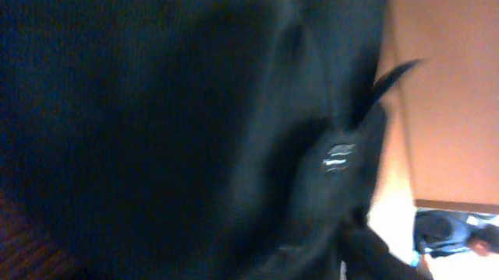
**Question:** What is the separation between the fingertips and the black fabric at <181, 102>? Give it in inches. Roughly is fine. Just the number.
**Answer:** 2

